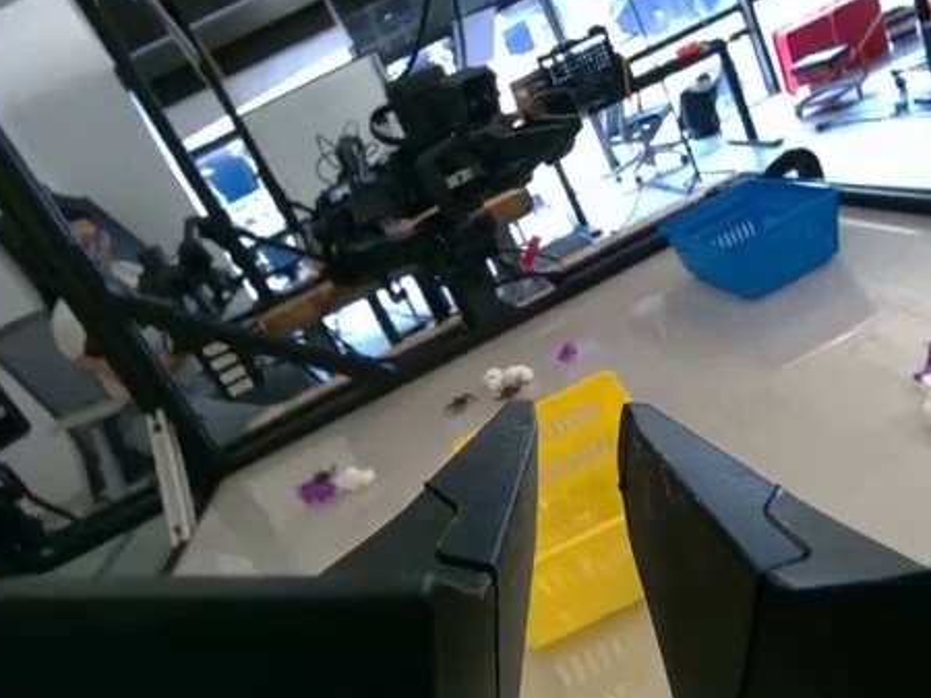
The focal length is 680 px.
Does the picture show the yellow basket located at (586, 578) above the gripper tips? no
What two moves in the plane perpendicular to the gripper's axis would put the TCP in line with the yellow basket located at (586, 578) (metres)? 0.014 m to the right / 0.155 m down
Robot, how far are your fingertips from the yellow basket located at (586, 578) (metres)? 0.213 m
